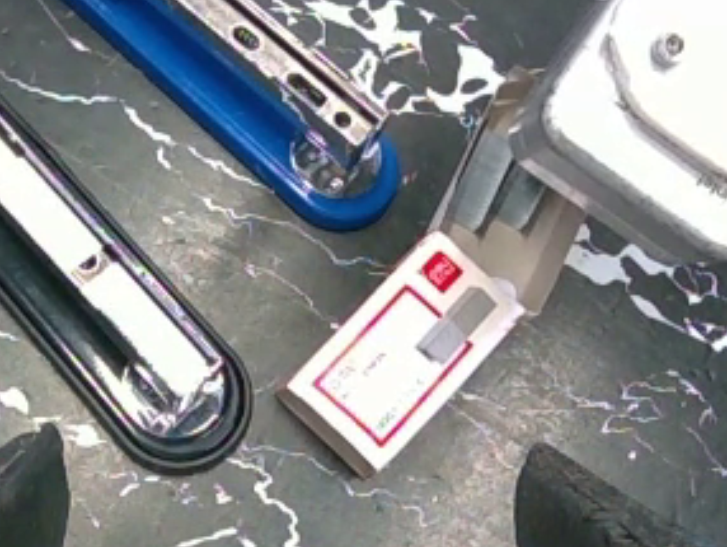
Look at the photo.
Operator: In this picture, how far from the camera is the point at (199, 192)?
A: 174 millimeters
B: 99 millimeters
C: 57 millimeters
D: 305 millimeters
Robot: D
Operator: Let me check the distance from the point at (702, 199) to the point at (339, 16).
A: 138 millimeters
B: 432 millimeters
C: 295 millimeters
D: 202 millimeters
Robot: D
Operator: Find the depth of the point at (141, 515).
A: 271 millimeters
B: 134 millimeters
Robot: A
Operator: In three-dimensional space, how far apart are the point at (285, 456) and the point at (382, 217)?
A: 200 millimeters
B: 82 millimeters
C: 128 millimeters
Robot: B
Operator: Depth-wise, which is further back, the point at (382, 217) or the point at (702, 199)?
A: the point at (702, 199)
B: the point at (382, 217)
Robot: B
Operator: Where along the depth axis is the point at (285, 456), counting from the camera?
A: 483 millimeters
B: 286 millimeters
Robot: B
